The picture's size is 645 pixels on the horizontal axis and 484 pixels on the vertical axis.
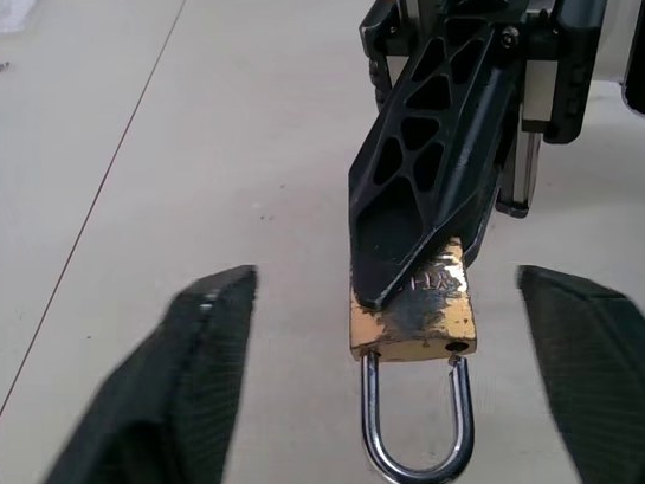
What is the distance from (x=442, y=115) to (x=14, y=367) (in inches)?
8.81

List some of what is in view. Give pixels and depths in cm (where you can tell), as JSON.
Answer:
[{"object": "brass padlock", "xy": [415, 314], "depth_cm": 9.1}, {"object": "silvery shackle", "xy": [415, 456]}]

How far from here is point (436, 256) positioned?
0.096 metres

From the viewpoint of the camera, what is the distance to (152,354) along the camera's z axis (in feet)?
0.218

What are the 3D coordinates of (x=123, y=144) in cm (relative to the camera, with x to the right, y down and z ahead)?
(-13.8, -6.7, 32.9)

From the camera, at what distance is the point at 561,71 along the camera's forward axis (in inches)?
4.41

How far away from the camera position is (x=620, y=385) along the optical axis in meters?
0.063

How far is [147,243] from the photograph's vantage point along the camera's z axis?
268 mm

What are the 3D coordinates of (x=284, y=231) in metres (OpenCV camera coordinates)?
(-0.021, -0.006, 0.268)

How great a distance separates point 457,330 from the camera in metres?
0.087

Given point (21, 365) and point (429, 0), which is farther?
point (21, 365)

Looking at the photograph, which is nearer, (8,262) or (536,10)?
(536,10)

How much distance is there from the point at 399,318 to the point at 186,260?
18.9cm

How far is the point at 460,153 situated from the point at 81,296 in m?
0.218

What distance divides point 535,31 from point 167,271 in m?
0.208

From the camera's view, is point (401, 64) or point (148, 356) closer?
point (148, 356)

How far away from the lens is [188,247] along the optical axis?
264mm

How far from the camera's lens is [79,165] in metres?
0.317
